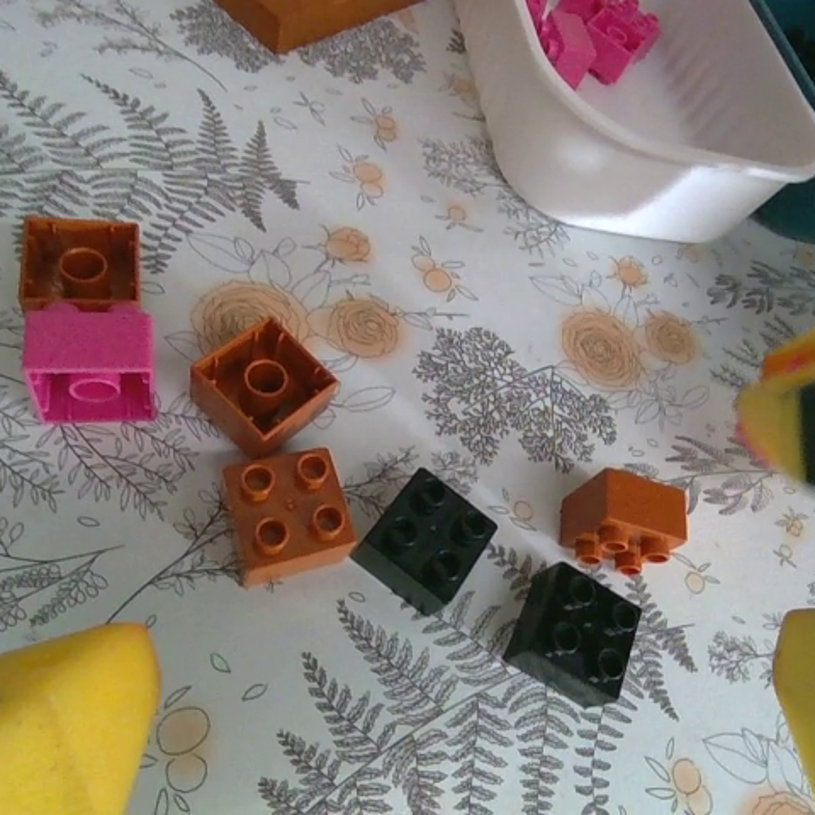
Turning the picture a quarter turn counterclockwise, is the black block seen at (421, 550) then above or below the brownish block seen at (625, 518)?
below

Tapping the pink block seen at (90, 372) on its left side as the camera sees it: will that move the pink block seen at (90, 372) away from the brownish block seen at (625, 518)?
no

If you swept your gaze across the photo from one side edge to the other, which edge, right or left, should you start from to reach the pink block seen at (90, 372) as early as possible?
left

